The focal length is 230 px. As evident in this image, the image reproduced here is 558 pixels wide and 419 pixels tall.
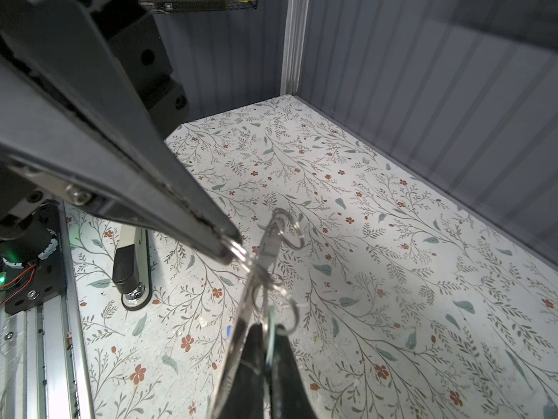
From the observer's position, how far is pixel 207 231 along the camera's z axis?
2.63 inches

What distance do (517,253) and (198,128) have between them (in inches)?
30.30

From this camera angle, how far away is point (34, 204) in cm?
9.8

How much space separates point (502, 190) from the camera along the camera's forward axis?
503 millimetres

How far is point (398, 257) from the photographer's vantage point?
44.0 centimetres

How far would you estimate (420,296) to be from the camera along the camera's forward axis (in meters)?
0.397

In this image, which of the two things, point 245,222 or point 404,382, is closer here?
point 404,382

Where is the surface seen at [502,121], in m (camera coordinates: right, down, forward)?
(0.420, -0.157, 0.461)

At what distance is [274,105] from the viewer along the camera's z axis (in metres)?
0.780

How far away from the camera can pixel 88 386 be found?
11.13 inches

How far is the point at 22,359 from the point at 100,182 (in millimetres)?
413

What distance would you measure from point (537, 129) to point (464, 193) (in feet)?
0.541

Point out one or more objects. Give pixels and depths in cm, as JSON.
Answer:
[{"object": "pale mint-green plastic tag", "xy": [270, 323], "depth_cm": 8.9}]

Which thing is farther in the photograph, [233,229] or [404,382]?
[404,382]

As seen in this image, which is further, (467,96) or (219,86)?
(219,86)

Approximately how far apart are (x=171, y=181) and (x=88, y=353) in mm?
375

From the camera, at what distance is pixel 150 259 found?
1.293ft

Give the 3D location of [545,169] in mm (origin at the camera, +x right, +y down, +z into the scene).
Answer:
(474, -67, 442)
